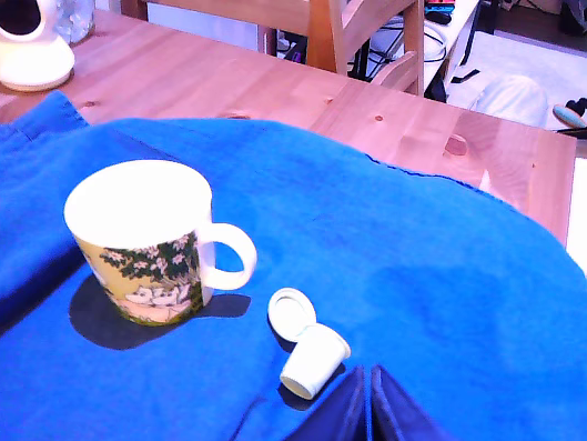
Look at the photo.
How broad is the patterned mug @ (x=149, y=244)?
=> 7.9 centimetres
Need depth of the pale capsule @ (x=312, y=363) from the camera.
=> 30.0 centimetres
